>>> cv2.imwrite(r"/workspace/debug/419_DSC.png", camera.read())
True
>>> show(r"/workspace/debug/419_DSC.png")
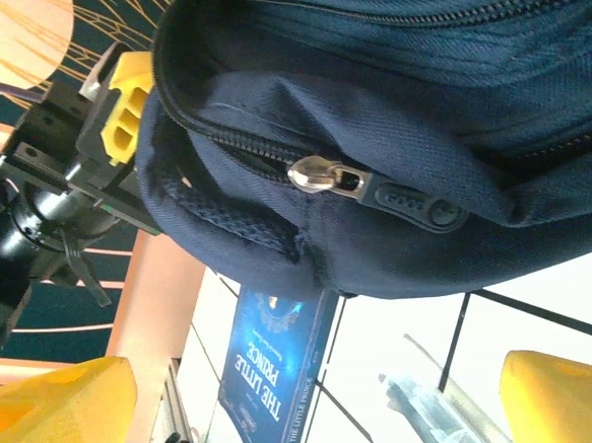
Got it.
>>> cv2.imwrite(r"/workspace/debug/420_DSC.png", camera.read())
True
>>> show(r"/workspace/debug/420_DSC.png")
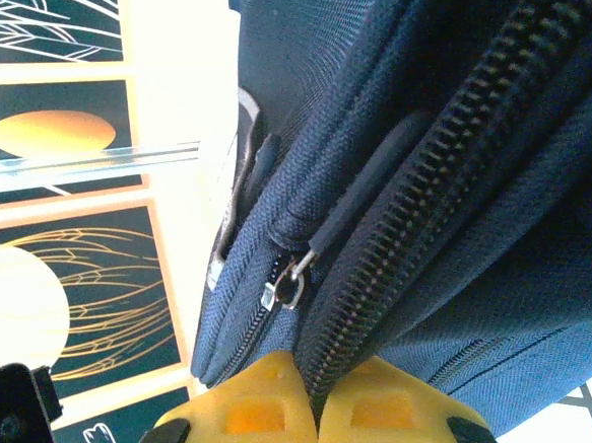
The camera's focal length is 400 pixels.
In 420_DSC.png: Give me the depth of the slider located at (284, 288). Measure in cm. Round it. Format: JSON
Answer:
{"result_cm": 8}
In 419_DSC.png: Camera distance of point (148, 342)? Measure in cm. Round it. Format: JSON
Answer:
{"result_cm": 70}
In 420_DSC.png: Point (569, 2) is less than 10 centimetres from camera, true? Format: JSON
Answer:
{"result": true}
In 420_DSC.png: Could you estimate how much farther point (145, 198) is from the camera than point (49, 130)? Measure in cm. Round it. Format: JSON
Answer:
{"result_cm": 14}
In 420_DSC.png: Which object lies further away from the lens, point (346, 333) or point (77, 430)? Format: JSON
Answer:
{"result": "point (77, 430)"}
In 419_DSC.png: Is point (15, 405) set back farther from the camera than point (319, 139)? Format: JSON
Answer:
{"result": false}
